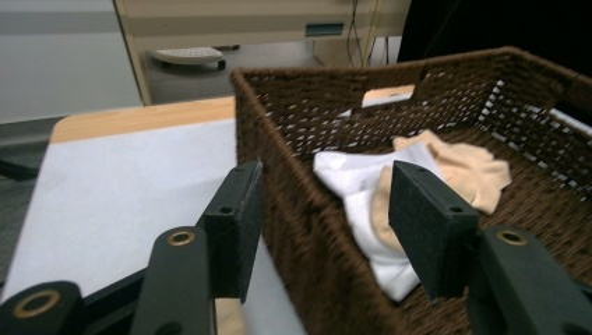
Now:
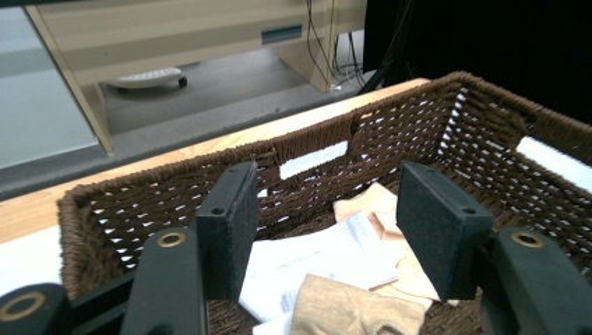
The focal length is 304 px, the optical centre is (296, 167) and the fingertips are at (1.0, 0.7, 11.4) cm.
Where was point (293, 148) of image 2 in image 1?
[379, 79]
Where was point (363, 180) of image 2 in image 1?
[418, 126]
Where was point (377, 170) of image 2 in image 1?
[430, 120]
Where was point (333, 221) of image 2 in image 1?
[391, 151]
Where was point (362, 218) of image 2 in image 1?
[421, 145]
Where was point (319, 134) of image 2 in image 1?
[398, 73]
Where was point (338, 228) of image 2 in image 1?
[399, 153]
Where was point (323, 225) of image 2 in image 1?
[384, 152]
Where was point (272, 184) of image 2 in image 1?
[356, 107]
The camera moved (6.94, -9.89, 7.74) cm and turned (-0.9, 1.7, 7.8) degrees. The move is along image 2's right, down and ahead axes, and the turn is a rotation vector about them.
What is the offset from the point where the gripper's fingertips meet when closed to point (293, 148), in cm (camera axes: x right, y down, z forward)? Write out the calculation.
Same point in image 1: (379, 79)
Lens distortion: small
Corrected for the turn = (379, 79) rotated by (0.9, -1.7, -7.8) degrees = (357, 65)
Shift in y = 65 - 148 = -83 px
Pixels from centre = 65 - 167 = -102 px
Depth = (focal length * move down - pixels from centre * move ahead) / shift = (304 * (-9.89) - (-102) * 7.74) / (-83) = (-3006.56 - (-789.48)) / (-83) = -2217.08 / (-83) = 26.7 cm
Right of the camera = (x - centre x) * depth / focal length = (293 - 296) * 26.7 / 304 = -0.3 cm
Down from the camera = (y - centre y) * depth / focal length = (148 - 167) * 26.7 / 304 = -1.7 cm
From the fingertips = (right, down, depth) - fingertips = (-0.3, -1.7, 26.7) - (1.0, 0.7, 11.4) = (-1.3, -2.4, 15.3) cm
If I closed now, would that point be between the fingertips? no
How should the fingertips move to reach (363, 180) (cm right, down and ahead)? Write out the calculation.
Same point in image 1: (418, 126)
Lens distortion: small
Corrected for the turn = (418, 126) rotated by (0.9, -1.7, -7.8) degrees = (401, 106)
Shift in y = 106 - 180 = -74 px
Pixels from centre = 106 - 167 = -61 px
Depth = (focal length * move down - pixels from centre * move ahead) / shift = (304 * (-9.89) - (-61) * 7.74) / (-74) = (-3006.56 - (-472.14)) / (-74) = -2534.42 / (-74) = 34.2 cm
Right of the camera = (x - centre x) * depth / focal length = (363 - 296) * 34.2 / 304 = 7.5 cm
Down from the camera = (y - centre y) * depth / focal length = (180 - 167) * 34.2 / 304 = 1.5 cm
From the fingertips = (right, down, depth) - fingertips = (7.5, 1.5, 34.2) - (1.0, 0.7, 11.4) = (6.5, 0.8, 22.8) cm
If I closed now, would that point be between the fingertips? no
